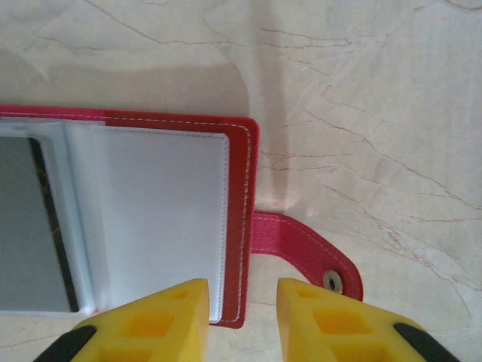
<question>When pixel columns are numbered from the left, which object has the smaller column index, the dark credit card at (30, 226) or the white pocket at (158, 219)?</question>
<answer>the dark credit card</answer>
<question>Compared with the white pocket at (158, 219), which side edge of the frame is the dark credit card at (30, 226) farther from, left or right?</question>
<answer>right</answer>
